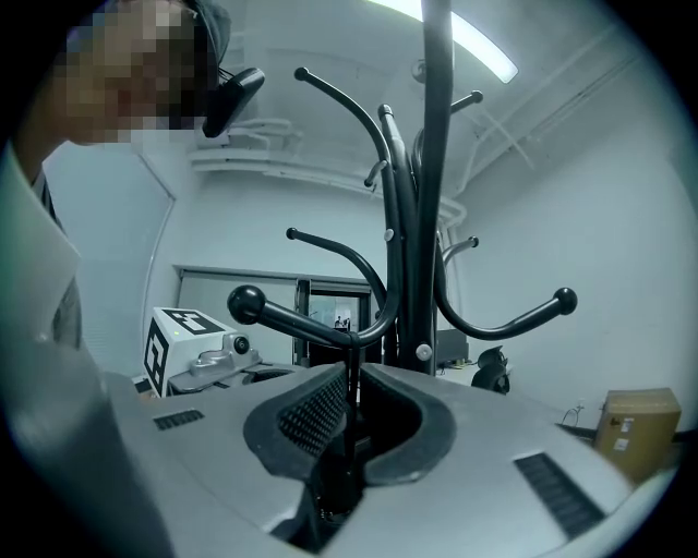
[request] Depth difference? point column 490, row 379 vs. point column 331, row 334. Give it in cm. Answer in JSON.
[reply] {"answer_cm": 54.2}
[request] Depth difference? point column 252, row 242 vs. point column 293, row 315. Give it in cm. Answer in JSON.
[reply] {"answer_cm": 144.7}
[request] Depth difference? point column 356, row 144 vs. point column 218, row 206. Give it in cm. Answer in JSON.
[reply] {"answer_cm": 36.7}
[request] Range to point column 488, row 361? Give it in cm. Answer in JSON.
[reply] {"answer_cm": 102.0}
[request] Estimate the real-world distance between point column 356, row 144 and point column 488, row 361. Give it in cm. Answer in JSON.
[reply] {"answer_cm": 281.6}
